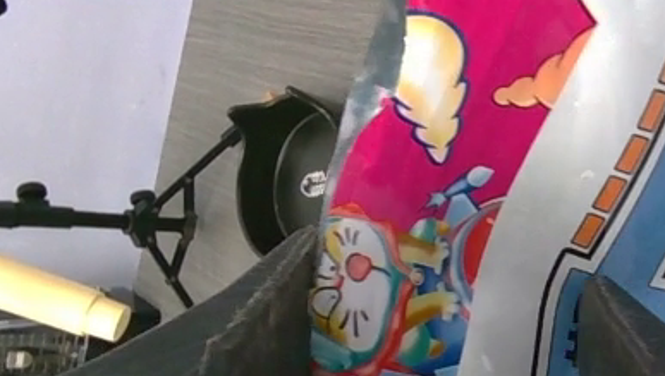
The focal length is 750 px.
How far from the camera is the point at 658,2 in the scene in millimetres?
112

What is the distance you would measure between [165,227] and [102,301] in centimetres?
18.7

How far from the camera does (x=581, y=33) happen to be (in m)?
0.115

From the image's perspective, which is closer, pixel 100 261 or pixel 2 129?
pixel 2 129

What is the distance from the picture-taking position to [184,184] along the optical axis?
716 millimetres

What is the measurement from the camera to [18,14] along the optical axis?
770 millimetres

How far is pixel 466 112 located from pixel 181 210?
632mm

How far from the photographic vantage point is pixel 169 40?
85.6 centimetres

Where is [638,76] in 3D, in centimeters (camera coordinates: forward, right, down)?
(11.5, 5.0, -1.8)

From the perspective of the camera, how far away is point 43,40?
31.10 inches

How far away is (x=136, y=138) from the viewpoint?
87.1cm

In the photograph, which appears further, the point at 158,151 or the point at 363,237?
the point at 158,151

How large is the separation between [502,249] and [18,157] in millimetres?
763

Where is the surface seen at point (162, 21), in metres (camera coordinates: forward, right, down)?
(0.850, -0.177, -0.179)

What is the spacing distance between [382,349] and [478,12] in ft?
0.186

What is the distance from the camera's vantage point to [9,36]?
0.773 meters

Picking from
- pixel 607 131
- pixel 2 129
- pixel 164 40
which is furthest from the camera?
pixel 164 40

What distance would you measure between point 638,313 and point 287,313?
0.055m

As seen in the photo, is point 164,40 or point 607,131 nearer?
point 607,131

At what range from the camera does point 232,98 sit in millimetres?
719

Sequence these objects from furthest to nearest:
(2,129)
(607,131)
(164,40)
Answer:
1. (164,40)
2. (2,129)
3. (607,131)

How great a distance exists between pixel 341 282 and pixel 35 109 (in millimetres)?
747

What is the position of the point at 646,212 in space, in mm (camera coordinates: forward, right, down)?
(124, 55, 4)
